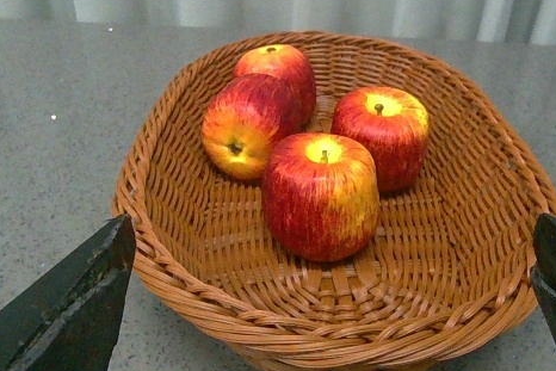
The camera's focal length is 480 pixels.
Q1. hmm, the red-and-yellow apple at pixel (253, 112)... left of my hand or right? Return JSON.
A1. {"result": "left"}

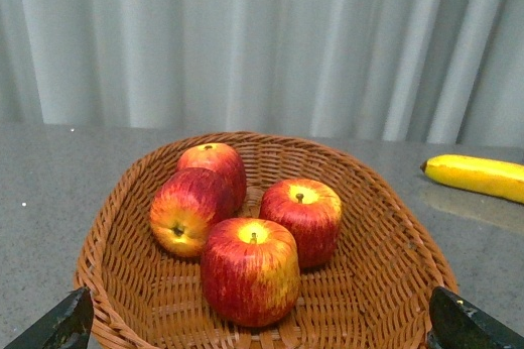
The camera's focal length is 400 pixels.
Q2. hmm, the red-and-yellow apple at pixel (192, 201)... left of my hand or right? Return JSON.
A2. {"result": "left"}

